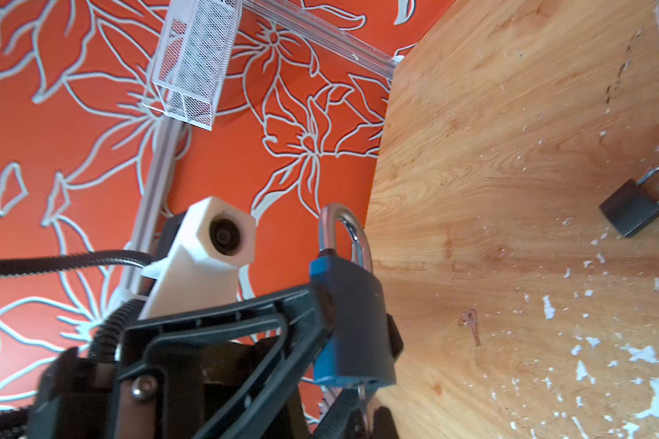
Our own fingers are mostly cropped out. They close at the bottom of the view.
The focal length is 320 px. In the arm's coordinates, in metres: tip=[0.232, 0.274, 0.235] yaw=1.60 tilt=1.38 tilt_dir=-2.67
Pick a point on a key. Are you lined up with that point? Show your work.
Key: pixel (362, 392)
Going straight down, the gripper lands at: (367, 424)
Error right in the image ≈ -0.001 m
Error up in the image ≈ 0.008 m
Image right, in the arm's axes = (cos(yaw), sin(yaw)) = (cos(1.60), sin(1.60)) = (-0.029, 1.000)
Image up, in the arm's axes = (-sin(yaw), cos(yaw)) = (-1.000, -0.029)
Move = error right × image right + error up × image up = -0.001 × (-0.029, 1.000) + 0.008 × (-1.000, -0.029) = (-0.008, -0.001) m
New position = tip + move = (0.232, 0.274) + (-0.008, -0.001) = (0.224, 0.273) m
Distance to move = √((-0.008)² + (-0.001)²) = 0.008 m
Lined up (within 0.02 m)? 0.008 < 0.02, so yes
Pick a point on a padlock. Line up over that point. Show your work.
Padlock: pixel (351, 321)
Going straight down, the gripper lands at: (367, 424)
Error right in the image ≈ 0.012 m (as if seen from straight overhead; perspective puts the point's pixel left of the landing spot)
Error up in the image ≈ 0.024 m
Image right, in the arm's axes = (cos(yaw), sin(yaw)) = (cos(1.60), sin(1.60)) = (-0.029, 1.000)
Image up, in the arm's axes = (-sin(yaw), cos(yaw)) = (-1.000, -0.029)
Move = error right × image right + error up × image up = 0.012 × (-0.029, 1.000) + 0.024 × (-1.000, -0.029) = (-0.024, 0.011) m
New position = tip + move = (0.232, 0.274) + (-0.024, 0.011) = (0.208, 0.285) m
Distance to move = √((-0.024)² + 0.011²) = 0.026 m
Already lined up (within 0.02 m)? 0.026 ≥ 0.02, so no
